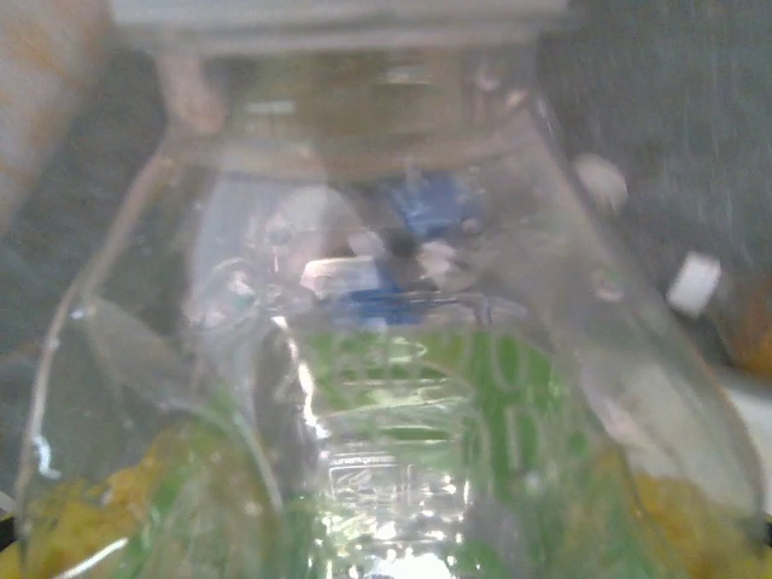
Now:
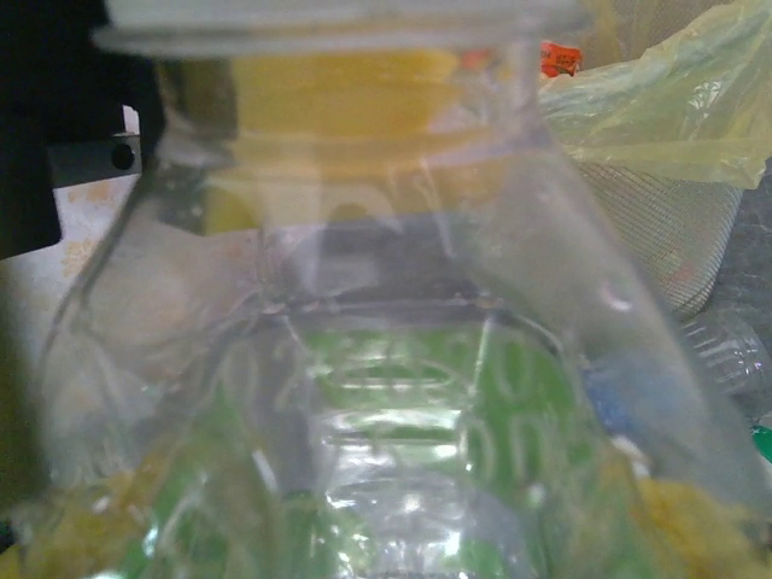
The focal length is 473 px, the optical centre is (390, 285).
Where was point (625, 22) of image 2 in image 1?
out of view
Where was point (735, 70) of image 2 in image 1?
out of view
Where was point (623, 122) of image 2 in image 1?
out of view
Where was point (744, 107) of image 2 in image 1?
out of view
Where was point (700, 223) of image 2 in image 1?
out of view
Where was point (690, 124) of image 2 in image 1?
out of view
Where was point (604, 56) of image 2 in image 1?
out of view
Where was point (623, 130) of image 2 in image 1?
out of view
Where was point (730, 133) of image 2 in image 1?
out of view
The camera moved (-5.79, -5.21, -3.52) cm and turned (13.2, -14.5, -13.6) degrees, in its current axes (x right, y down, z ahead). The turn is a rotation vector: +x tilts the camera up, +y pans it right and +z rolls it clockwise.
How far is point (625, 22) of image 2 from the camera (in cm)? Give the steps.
In image 1: out of view, so can't triangulate
Estimated depth ≈ 38.2 cm
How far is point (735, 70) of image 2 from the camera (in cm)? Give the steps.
In image 1: out of view, so can't triangulate
Estimated depth ≈ 18.8 cm
